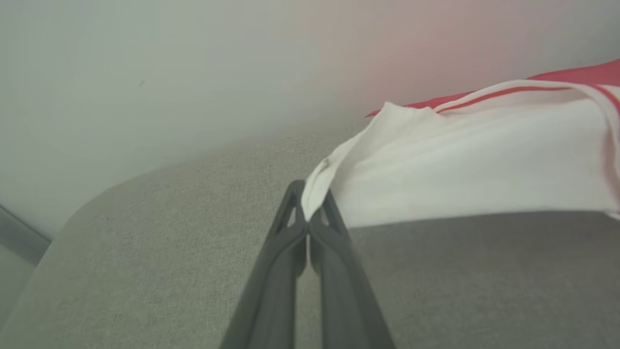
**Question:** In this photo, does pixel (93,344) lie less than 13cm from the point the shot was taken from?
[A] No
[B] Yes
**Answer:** A

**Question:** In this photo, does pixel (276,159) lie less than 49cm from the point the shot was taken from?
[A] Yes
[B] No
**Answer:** A

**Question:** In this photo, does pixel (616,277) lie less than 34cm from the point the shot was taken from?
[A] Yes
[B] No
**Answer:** A

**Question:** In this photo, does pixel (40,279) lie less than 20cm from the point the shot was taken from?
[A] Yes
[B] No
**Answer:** B

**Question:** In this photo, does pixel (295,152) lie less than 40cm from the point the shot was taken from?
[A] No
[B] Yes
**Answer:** B

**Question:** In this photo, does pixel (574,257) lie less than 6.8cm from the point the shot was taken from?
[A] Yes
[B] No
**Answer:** B

